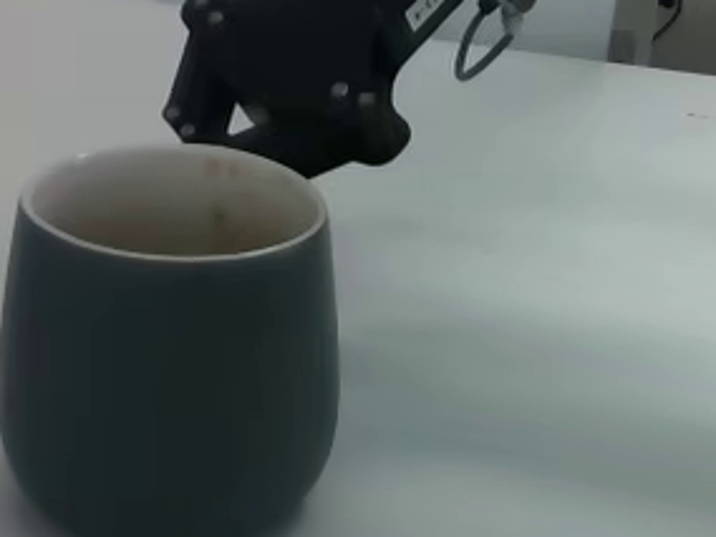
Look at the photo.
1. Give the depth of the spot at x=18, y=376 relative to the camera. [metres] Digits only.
0.384
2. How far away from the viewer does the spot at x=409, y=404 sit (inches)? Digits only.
18.9
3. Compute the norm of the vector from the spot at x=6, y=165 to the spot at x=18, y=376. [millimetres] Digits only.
268
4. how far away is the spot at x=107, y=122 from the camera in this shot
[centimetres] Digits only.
69.2
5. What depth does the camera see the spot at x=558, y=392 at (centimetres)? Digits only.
49.4
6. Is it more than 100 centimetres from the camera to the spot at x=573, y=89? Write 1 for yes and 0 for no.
0
